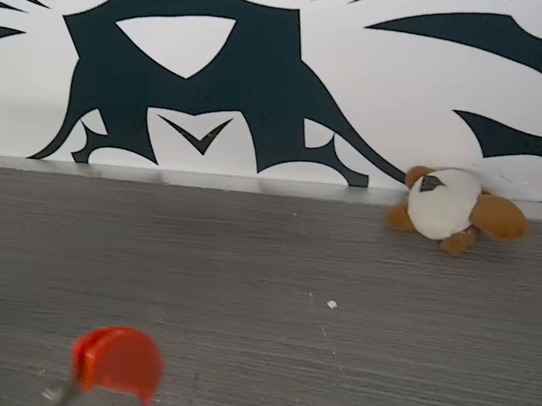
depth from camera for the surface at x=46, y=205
20.8 inches

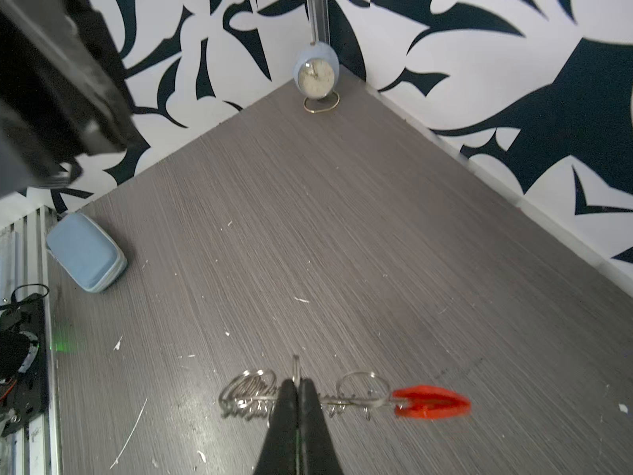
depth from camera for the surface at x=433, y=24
16.5 inches

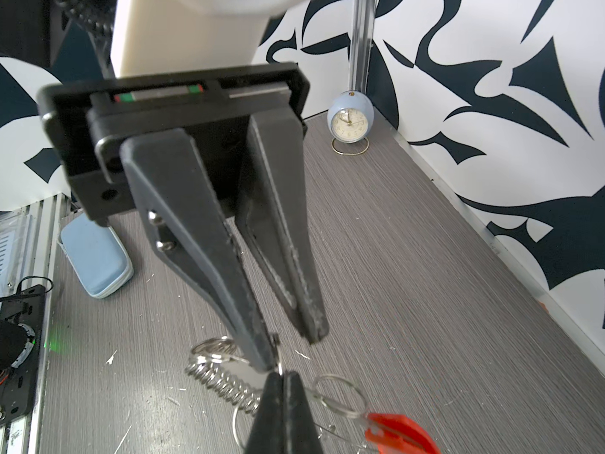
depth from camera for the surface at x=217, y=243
3.6 inches

